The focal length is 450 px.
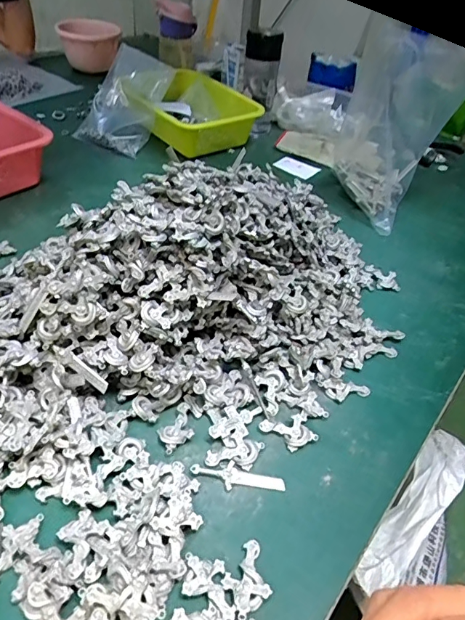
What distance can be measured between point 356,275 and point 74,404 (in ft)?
1.204

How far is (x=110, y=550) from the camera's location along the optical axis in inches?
12.48

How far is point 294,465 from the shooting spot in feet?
1.284

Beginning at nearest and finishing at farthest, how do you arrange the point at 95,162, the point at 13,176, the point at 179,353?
the point at 179,353 → the point at 13,176 → the point at 95,162

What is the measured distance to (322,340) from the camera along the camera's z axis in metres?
0.488

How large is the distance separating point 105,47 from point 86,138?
1.332 ft

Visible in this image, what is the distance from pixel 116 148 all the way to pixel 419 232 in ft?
1.804

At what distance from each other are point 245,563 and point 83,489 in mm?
133

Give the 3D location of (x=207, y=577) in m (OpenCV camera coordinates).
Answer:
(-0.017, 0.187, 0.315)

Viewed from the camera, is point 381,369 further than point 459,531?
No

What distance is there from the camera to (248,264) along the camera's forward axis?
460mm

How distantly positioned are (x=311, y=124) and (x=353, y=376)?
2.436 feet

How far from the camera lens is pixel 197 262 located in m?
0.425

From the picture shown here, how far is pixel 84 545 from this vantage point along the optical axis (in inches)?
12.51

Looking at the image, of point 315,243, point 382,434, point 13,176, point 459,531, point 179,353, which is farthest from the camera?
point 459,531

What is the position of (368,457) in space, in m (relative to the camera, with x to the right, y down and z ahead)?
(0.120, 0.131, 0.401)

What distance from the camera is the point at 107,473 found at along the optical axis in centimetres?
35.9

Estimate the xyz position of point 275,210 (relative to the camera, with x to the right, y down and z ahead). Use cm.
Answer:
(4.9, -11.3, 51.0)

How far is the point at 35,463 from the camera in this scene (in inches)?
14.19

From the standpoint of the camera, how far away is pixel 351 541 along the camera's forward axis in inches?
13.69

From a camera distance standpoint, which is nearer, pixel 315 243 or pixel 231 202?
pixel 231 202

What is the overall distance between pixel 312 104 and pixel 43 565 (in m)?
0.996

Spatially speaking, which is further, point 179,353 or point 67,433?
point 179,353
